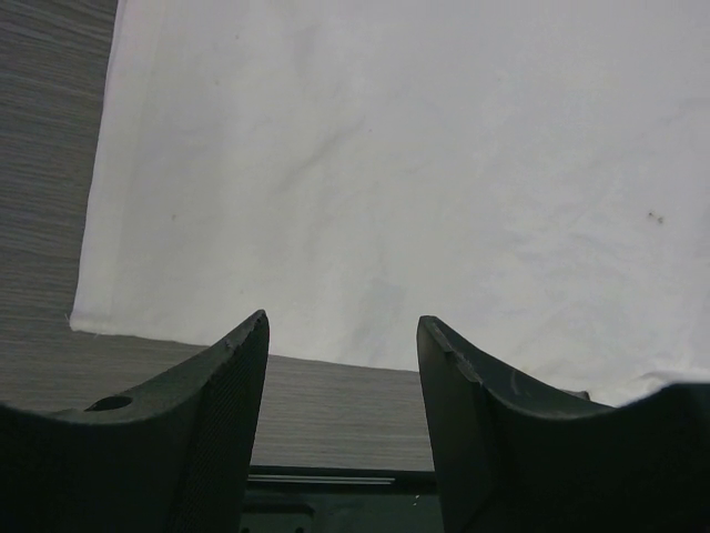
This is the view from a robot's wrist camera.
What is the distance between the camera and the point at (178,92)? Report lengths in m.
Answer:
0.265 m
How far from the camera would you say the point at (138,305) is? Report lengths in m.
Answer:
0.279 m
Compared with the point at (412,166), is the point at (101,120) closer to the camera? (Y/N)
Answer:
Y
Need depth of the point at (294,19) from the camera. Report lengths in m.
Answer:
0.273 m
